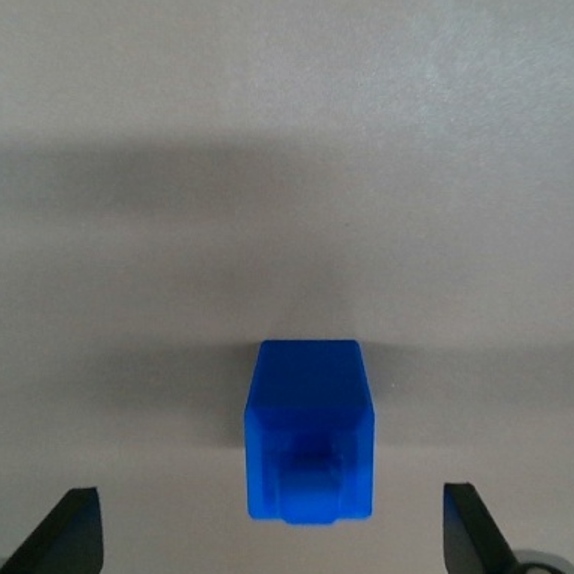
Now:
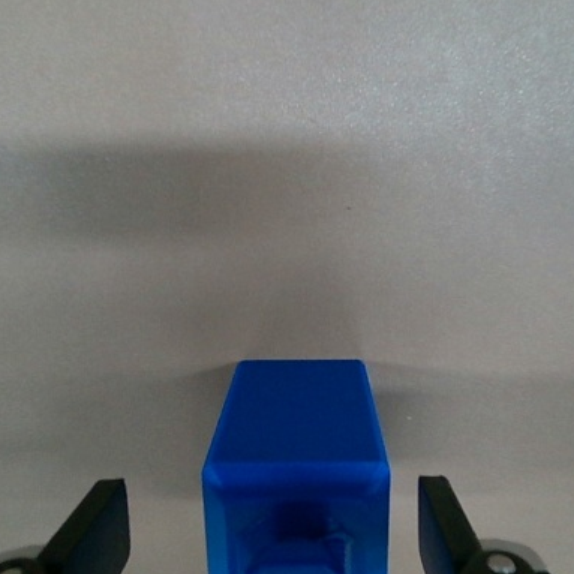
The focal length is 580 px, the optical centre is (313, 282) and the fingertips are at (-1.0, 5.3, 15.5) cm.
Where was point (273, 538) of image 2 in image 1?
[294, 458]
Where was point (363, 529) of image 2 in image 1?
[354, 454]
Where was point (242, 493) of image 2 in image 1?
[272, 426]
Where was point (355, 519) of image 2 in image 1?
[350, 444]
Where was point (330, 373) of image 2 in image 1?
[332, 348]
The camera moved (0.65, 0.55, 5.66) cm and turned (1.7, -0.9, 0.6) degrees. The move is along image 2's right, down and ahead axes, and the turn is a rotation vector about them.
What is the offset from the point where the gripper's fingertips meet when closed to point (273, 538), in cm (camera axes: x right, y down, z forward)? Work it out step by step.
Match in image 1: (294, 458)
Lens distortion: small
With the camera's turn undone = (294, 458) rotated by (-1.7, 0.9, -0.6) degrees = (305, 477)
Disparity in y = 477 - 538 = -61 px
Pixels from centre = 477 - 282 = 195 px
Depth = (focal length * move down - pixels from centre * move ahead) / disparity = (580 * 0.55 - 195 * 5.66) / (-61) = (319 - 1103.7) / (-61) = -784.7 / (-61) = 12.9 cm
Right of the camera = (x - centre x) * depth / focal length = (273 - 313) * 12.9 / 580 = -0.9 cm
Down from the camera = (y - centre y) * depth / focal length = (538 - 282) * 12.9 / 580 = 5.7 cm
Offset = (right, down, depth) - fingertips = (-0.9, 5.7, 12.9) - (-1.0, 5.3, 15.5) = (0.1, 0.4, -2.6) cm
If I closed now, would that point be between the fingertips? maybe
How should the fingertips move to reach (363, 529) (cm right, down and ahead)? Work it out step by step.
Match in image 1: (354, 454)
Lens distortion: small
With the camera's turn undone = (354, 454) rotated by (-1.7, 0.9, -0.6) degrees = (366, 473)
Disparity in y = 473 - 529 = -56 px
Pixels from centre = 473 - 282 = 191 px
Depth = (focal length * move down - pixels from centre * move ahead) / disparity = (580 * 0.55 - 191 * 5.66) / (-56) = (319 - 1081.06) / (-56) = -762.06 / (-56) = 13.6 cm
Right of the camera = (x - centre x) * depth / focal length = (363 - 313) * 13.6 / 580 = 1.2 cm
Down from the camera = (y - centre y) * depth / focal length = (529 - 282) * 13.6 / 580 = 5.8 cm
Offset = (right, down, depth) - fingertips = (1.2, 5.8, 13.6) - (-1.0, 5.3, 15.5) = (2.2, 0.5, -1.9) cm
If I closed now, would that point be between the fingertips? maybe
